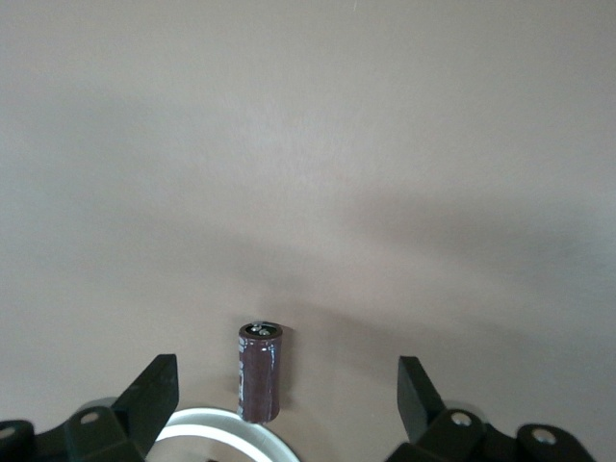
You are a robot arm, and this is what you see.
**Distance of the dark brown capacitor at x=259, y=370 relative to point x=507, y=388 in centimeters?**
16.0 centimeters

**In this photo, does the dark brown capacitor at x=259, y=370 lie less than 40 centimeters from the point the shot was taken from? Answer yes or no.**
yes

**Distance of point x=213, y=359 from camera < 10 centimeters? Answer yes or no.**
no

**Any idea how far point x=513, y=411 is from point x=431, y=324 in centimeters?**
7.5 centimeters

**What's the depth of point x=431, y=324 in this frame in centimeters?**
24.3 centimeters

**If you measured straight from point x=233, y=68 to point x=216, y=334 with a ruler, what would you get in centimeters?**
19.0 centimeters

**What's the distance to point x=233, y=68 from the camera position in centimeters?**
25.1 centimeters

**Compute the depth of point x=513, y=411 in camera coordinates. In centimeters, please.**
23.8 centimeters

